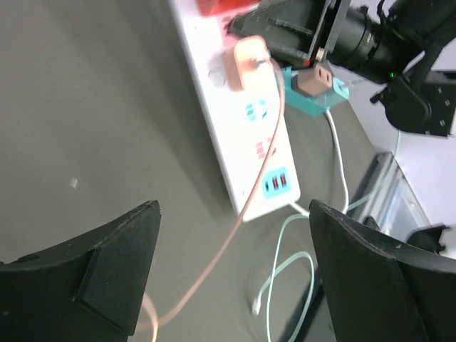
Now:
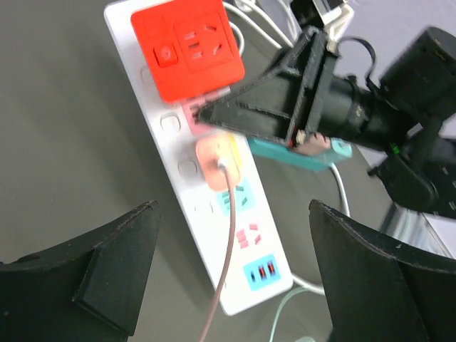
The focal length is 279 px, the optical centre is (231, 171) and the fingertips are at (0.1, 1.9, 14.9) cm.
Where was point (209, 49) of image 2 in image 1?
out of view
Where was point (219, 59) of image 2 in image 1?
out of view
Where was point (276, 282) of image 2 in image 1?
[286, 193]
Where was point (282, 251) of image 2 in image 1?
[293, 165]
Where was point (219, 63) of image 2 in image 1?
out of view
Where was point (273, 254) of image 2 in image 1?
[286, 167]
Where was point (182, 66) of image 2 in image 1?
out of view
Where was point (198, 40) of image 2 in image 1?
out of view
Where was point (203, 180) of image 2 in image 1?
[230, 90]
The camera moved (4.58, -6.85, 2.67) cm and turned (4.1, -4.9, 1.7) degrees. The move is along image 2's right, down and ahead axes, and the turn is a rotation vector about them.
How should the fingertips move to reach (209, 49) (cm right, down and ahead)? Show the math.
Same point in image 1: out of view, so can't triangulate
Depth by eye: about 17.7 cm
Right of the camera = (x - centre x) * depth / focal length = (209 - 231) * 17.7 / 279 = -1.4 cm
Down from the camera = (y - centre y) * depth / focal length = (49 - 171) * 17.7 / 279 = -7.7 cm
Offset = (right, down, depth) - fingertips = (-1.4, -7.7, 17.7) - (0.1, 1.9, 14.9) = (-1.5, -9.6, 2.8) cm
Between the fingers? no
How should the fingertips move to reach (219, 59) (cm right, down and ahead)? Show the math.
Same point in image 1: out of view, so can't triangulate
Depth by eye: about 17.9 cm
Right of the camera = (x - centre x) * depth / focal length = (219 - 231) * 17.9 / 279 = -0.8 cm
Down from the camera = (y - centre y) * depth / focal length = (59 - 171) * 17.9 / 279 = -7.2 cm
Offset = (right, down, depth) - fingertips = (-0.8, -7.2, 17.9) - (0.1, 1.9, 14.9) = (-0.9, -9.1, 3.0) cm
Between the fingers? no
